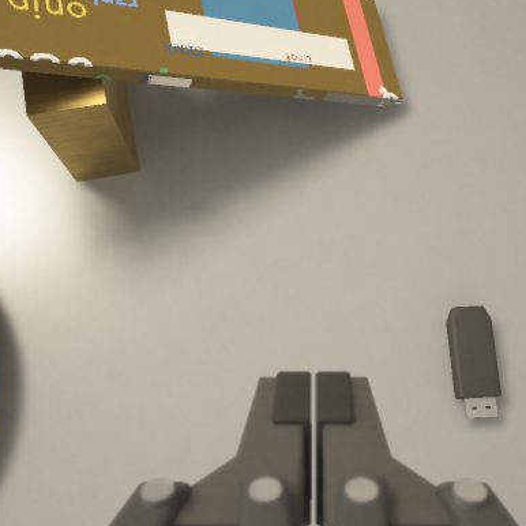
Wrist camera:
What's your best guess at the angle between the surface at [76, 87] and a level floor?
0 deg
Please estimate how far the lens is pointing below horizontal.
71 deg
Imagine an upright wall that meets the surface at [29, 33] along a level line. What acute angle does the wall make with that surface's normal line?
23 deg
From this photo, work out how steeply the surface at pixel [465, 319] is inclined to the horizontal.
5 deg
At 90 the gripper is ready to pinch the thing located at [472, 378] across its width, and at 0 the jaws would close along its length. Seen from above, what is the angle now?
87 deg
